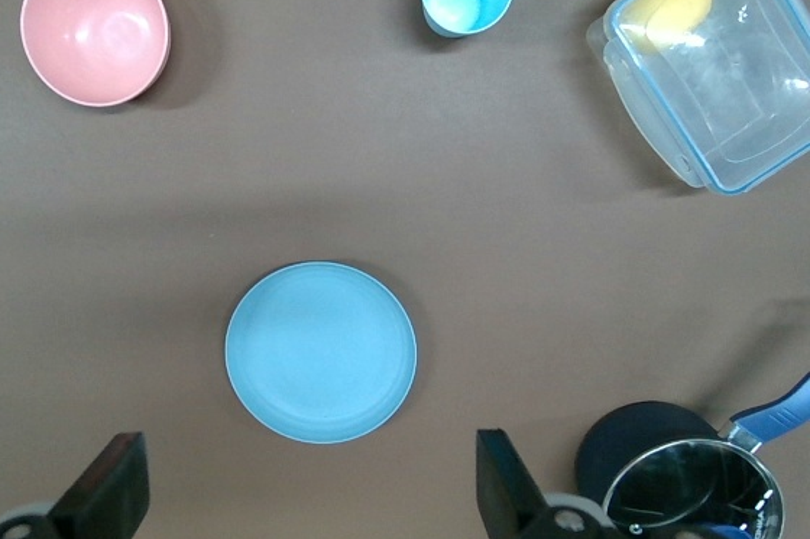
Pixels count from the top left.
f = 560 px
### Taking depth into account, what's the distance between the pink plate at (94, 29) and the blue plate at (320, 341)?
about 38.7 cm

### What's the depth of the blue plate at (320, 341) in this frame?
about 59.9 cm

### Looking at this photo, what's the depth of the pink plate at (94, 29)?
about 54.4 cm

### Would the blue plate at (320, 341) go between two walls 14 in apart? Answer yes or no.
yes

